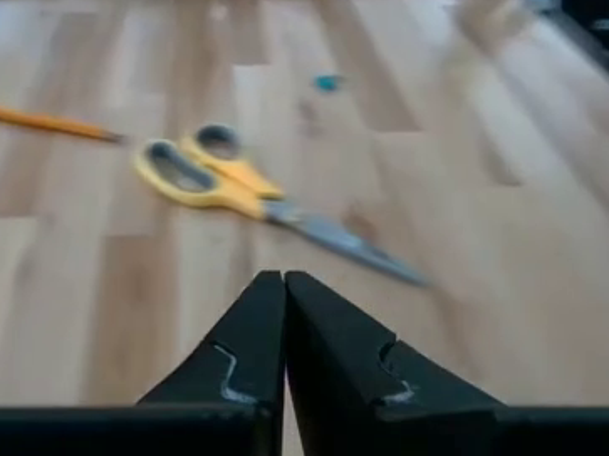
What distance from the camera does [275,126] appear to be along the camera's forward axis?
0.391m

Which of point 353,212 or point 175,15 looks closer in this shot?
point 353,212

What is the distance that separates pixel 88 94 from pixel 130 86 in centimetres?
3.3

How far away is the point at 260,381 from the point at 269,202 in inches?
10.47

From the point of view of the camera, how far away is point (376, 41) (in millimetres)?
496

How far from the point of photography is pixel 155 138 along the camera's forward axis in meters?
0.370

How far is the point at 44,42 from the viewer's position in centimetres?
45.3

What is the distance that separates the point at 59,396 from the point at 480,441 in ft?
0.772

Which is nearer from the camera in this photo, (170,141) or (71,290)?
(71,290)

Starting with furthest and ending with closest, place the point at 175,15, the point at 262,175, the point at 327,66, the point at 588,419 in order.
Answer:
1. the point at 175,15
2. the point at 327,66
3. the point at 262,175
4. the point at 588,419

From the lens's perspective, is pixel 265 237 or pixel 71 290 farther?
pixel 265 237

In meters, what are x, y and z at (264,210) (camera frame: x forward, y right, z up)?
(0.321, -0.025, 0.011)

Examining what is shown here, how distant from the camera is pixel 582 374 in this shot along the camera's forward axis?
272 millimetres

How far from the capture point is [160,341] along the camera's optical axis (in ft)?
0.851

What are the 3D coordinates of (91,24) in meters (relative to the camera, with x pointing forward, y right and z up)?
(0.484, -0.201, 0.192)

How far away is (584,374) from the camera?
0.272 meters

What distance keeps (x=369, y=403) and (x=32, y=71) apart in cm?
45.1

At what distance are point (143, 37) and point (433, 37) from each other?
266 millimetres

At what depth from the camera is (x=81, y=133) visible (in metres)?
0.364

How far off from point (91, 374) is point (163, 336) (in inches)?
1.48

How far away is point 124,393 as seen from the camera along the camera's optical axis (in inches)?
9.42

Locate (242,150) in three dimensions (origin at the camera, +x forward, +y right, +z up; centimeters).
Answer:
(36.2, -4.2, 5.2)

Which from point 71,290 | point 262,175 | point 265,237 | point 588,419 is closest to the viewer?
point 588,419
